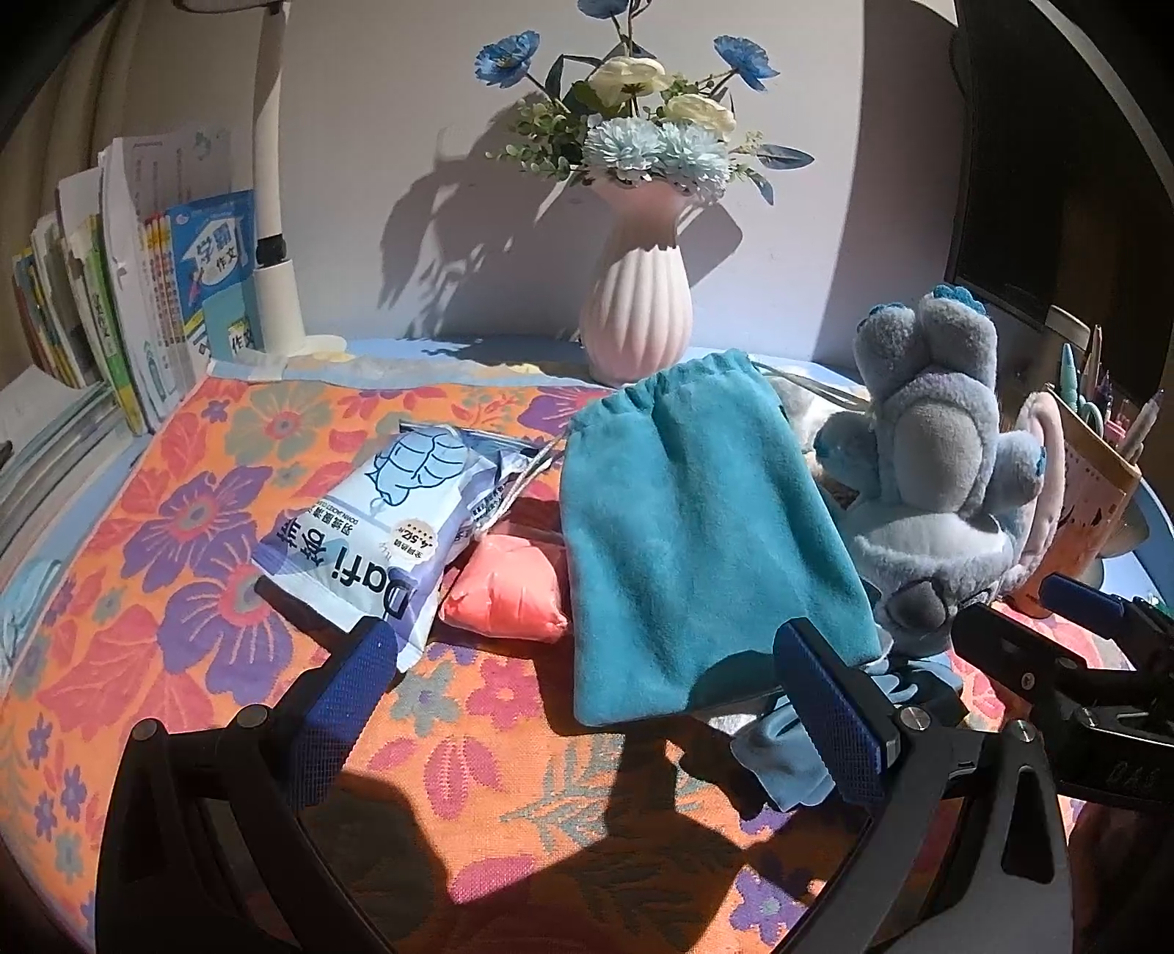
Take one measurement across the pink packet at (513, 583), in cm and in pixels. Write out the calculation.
True span ≈ 4.1 cm
Endpoints: (465, 563), (569, 607)
Apparent span = √((569 − 465)² + (607 − 563)²) = 113 px
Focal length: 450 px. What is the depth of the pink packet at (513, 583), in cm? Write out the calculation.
Distance from the camera = focal length × true span / apparent span = 450 × 4.1 / 113 = 16.3 cm
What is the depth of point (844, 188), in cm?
35.5
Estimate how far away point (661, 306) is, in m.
0.32
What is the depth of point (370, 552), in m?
0.14
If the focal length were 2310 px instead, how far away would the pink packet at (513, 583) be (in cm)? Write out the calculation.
Distance from the camera = focal length × true span / apparent span = 2310 × 4.1 / 113 = 83.8 cm
